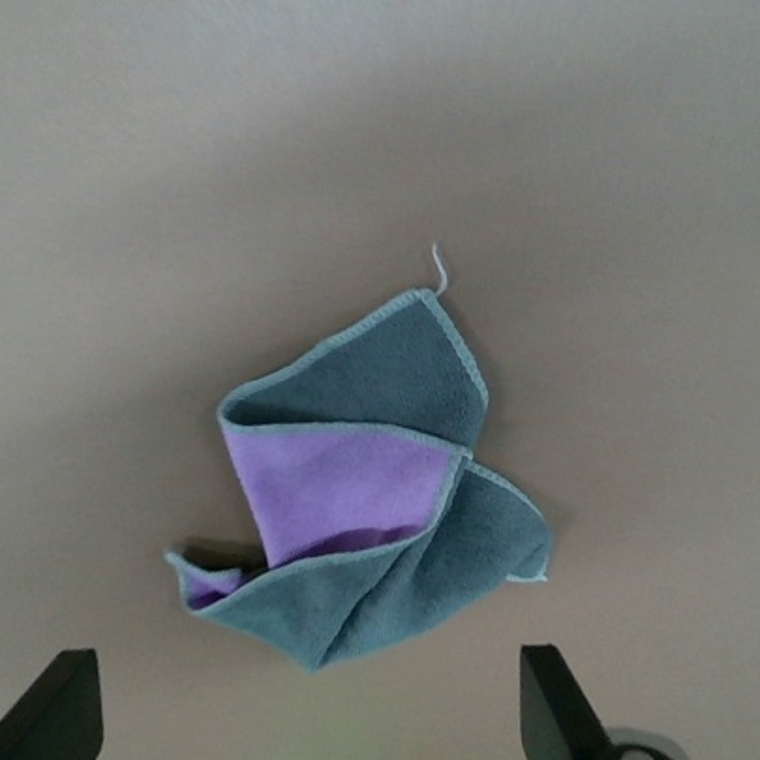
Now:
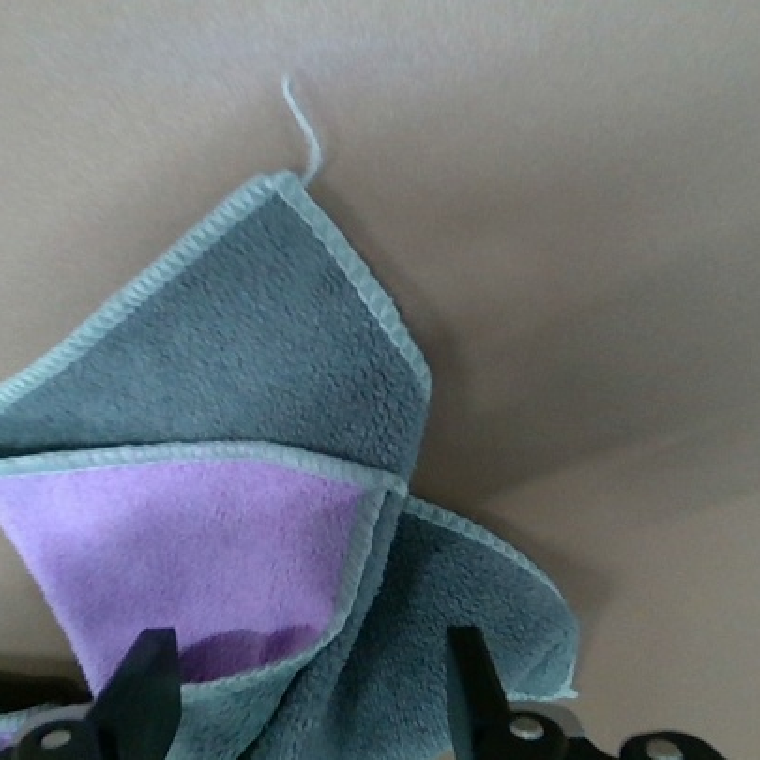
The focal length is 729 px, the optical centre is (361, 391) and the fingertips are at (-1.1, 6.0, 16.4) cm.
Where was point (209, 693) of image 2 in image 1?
[352, 558]
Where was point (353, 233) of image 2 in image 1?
[458, 322]
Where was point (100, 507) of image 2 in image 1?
[295, 455]
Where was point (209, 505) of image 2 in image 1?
[355, 457]
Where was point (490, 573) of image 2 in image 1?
[508, 504]
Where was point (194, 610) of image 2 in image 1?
[335, 516]
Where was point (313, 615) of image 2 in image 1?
[415, 520]
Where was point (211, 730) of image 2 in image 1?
[352, 579]
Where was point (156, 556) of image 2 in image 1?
[319, 484]
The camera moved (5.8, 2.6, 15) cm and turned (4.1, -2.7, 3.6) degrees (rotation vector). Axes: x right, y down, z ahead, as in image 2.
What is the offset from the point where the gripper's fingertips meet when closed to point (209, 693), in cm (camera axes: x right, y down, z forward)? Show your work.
Same point in image 1: (352, 558)
Lens distortion: small
Without the rotation = (352, 558) rotated by (-4.1, 2.7, -3.6) degrees = (399, 613)
Disparity in x = 399 - 209 = 190 px
Pixels from centre = 399 - 361 = 38 px
Depth = (focal length · move right - pixels from centre · move ahead) / disparity = (729 · 5.8 - 38 · 15) / 190 = (4228.2 - 570) / 190 = 3658.2 / 190 = 19.3 cm
Right of the camera = (x - centre x) · depth / focal length = (209 - 361) · 19.3 / 729 = -4.0 cm
Down from the camera = (y - centre y) · depth / focal length = (693 - 391) · 19.3 / 729 = 8.0 cm
From the fingertips = (right, down, depth) - fingertips = (-4.0, 8.0, 19.3) - (-1.1, 6.0, 16.4) = (-2.9, 2.0, 2.9) cm
Between the fingers? no
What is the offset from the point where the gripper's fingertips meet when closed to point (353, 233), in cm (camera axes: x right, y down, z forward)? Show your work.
Same point in image 1: (458, 322)
Lens distortion: small
Without the rotation = (458, 322) rotated by (-4.1, 2.7, -3.6) degrees = (490, 367)
Disparity in x = 490 - 353 = 137 px
Pixels from centre = 490 - 361 = 129 px
Depth = (focal length · move right - pixels from centre · move ahead) / disparity = (729 · 5.8 - 129 · 15) / 137 = (4228.2 - 1935) / 137 = 2293.2 / 137 = 16.7 cm
Right of the camera = (x - centre x) · depth / focal length = (353 - 361) · 16.7 / 729 = -0.2 cm
Down from the camera = (y - centre y) · depth / focal length = (233 - 391) · 16.7 / 729 = -3.6 cm
From the fingertips = (right, down, depth) - fingertips = (-0.2, -3.6, 16.7) - (-1.1, 6.0, 16.4) = (0.9, -9.6, 0.3) cm
Between the fingers? no
